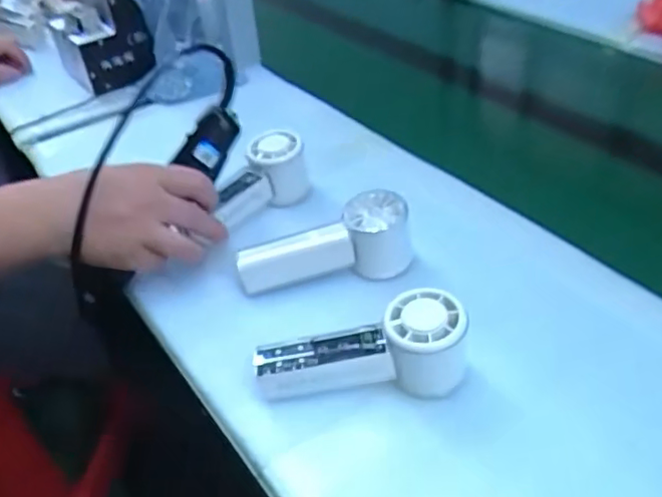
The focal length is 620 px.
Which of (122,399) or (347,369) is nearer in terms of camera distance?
(347,369)

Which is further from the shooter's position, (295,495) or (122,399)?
(122,399)

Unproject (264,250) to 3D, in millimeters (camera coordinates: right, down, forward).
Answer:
(-56, 1, 524)

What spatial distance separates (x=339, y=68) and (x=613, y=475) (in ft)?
2.768

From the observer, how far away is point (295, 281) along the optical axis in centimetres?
53.5

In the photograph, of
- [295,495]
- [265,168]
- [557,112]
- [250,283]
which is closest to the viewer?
[295,495]

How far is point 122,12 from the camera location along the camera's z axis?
80.7 cm

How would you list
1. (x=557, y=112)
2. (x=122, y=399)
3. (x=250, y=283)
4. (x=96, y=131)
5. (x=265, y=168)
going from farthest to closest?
(x=122, y=399), (x=557, y=112), (x=96, y=131), (x=265, y=168), (x=250, y=283)

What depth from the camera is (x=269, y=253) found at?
0.523 meters

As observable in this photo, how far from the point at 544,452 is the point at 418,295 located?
13.1 centimetres

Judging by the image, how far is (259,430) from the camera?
0.437 meters

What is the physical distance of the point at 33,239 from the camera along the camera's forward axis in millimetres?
510

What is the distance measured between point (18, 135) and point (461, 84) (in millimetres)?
659

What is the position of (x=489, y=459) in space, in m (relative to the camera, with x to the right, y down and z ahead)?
(0.104, 0.138, 0.406)

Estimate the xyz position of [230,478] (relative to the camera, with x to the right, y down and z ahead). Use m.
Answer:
(-0.213, 0.487, 1.314)

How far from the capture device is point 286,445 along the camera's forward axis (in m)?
0.428

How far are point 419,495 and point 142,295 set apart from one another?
285 mm

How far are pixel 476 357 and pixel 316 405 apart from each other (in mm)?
126

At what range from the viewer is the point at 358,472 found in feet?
1.347

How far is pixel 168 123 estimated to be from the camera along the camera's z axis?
2.684 ft

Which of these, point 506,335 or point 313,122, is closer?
point 506,335

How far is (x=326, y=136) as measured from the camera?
2.556 feet

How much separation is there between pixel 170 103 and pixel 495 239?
47.1 centimetres
